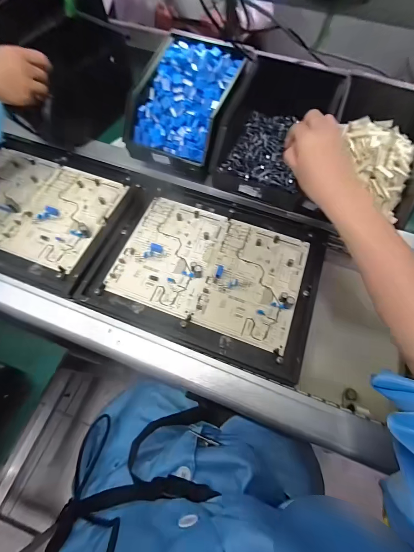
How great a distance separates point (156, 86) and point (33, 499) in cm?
131.6

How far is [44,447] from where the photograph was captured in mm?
961

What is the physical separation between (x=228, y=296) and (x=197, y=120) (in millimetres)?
301

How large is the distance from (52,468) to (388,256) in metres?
1.258

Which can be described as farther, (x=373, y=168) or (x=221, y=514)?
(x=373, y=168)

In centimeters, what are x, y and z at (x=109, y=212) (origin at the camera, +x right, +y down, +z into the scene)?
(-17.4, -11.4, 46.5)

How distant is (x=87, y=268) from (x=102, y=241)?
5.5 cm

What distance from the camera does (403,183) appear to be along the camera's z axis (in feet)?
1.309

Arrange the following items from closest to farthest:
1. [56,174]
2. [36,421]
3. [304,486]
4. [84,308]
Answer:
[84,308]
[304,486]
[56,174]
[36,421]

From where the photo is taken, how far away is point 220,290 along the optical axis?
400mm

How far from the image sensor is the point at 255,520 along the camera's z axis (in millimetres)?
240

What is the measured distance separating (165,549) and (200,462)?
143mm

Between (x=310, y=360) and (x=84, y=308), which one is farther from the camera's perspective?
(x=310, y=360)

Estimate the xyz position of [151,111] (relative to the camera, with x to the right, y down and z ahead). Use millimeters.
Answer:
(-95, -284, 450)

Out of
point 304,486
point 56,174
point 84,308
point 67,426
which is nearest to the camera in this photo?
point 84,308

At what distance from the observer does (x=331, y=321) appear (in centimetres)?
45.4

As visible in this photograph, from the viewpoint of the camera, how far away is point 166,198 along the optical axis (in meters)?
0.479

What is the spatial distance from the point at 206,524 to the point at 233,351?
0.179m

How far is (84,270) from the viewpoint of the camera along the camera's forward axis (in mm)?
408

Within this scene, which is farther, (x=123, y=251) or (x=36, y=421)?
(x=36, y=421)

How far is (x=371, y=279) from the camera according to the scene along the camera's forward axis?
0.915 feet

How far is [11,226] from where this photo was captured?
45.4 centimetres

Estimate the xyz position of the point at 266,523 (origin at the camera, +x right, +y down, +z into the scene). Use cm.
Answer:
(5.4, 22.4, 23.3)
